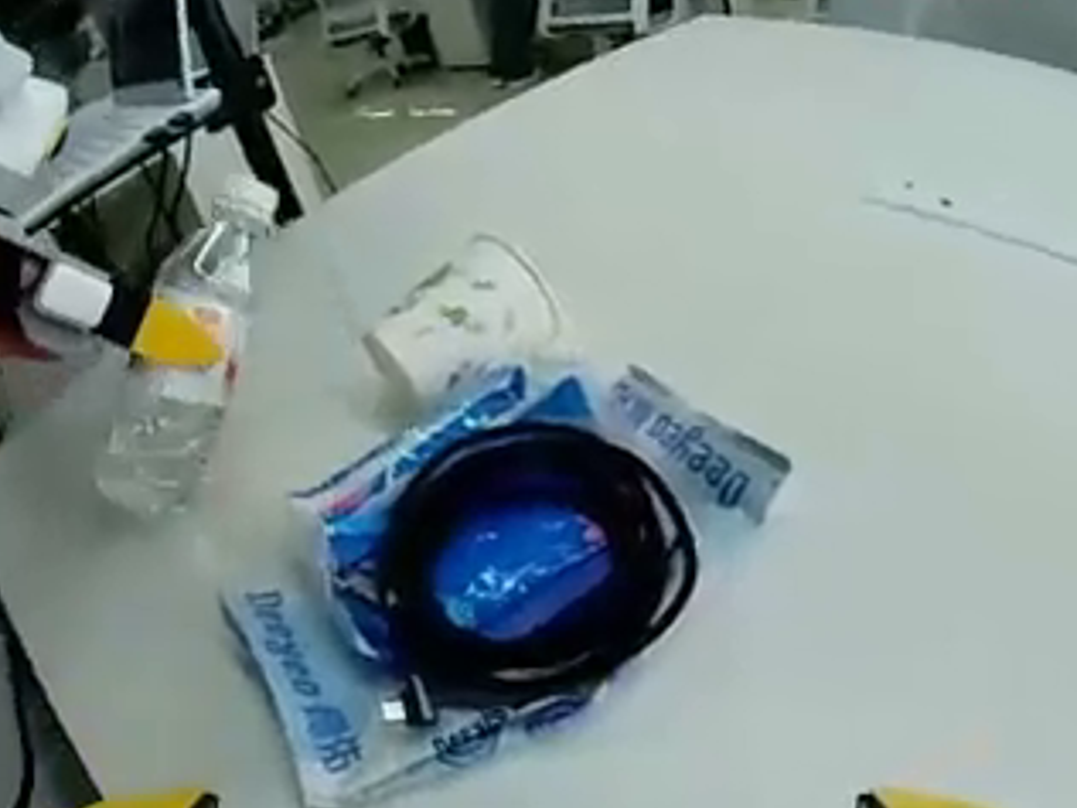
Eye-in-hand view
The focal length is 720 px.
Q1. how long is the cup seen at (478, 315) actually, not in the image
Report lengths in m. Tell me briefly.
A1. Measured end to end, the cup seen at (478, 315) is approximately 0.088 m.

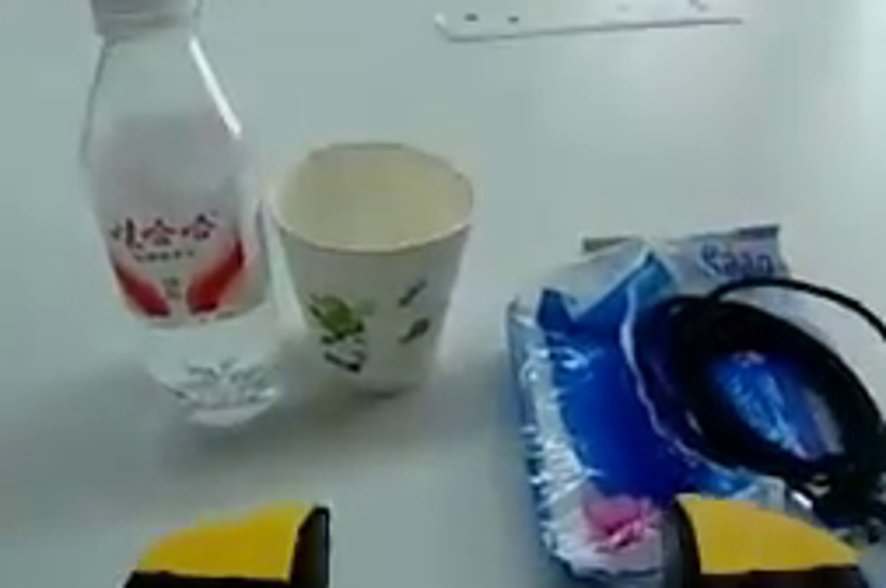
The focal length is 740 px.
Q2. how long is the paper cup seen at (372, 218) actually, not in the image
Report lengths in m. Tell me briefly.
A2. Measured end to end, the paper cup seen at (372, 218) is approximately 0.088 m.

